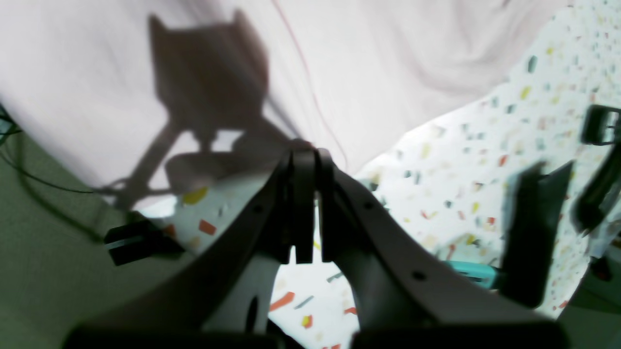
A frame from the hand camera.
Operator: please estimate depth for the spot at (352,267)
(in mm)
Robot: 82mm or so.
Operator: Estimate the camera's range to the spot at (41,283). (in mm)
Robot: It's about 701mm away.
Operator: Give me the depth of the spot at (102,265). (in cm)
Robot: 76.0cm or so.
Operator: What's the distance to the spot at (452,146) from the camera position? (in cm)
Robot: Around 21.6cm.
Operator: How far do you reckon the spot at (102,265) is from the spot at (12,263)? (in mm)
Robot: It's about 189mm.
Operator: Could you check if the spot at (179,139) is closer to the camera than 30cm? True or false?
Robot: true
